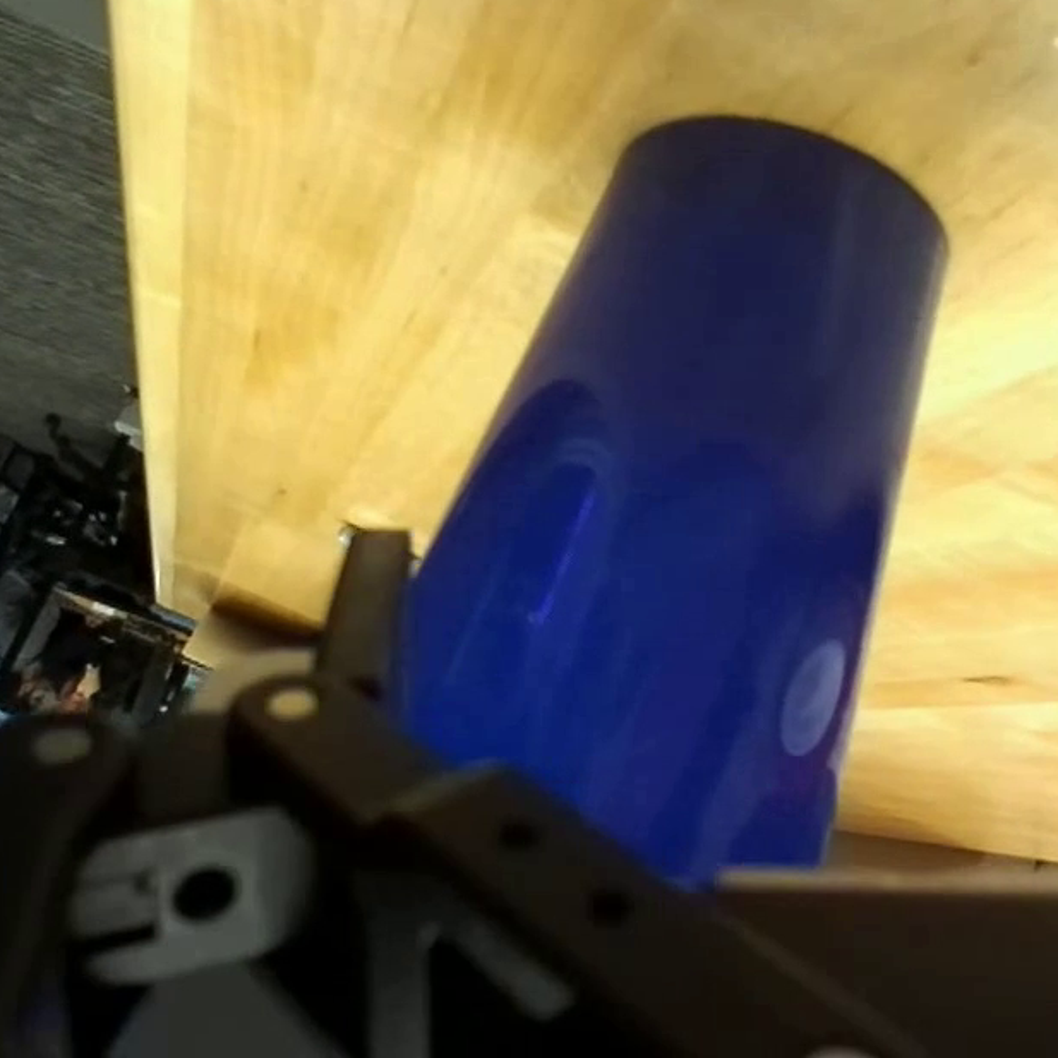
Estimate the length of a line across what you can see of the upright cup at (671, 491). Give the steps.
True size ≈ 6.5 cm
Endpoints: (480, 453), (885, 534)
Size in pixels = √((885 - 480)² + (534 - 453)²) = 413 px
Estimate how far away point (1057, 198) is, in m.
0.203
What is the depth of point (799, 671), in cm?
17.9
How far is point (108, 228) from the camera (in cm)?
325.0
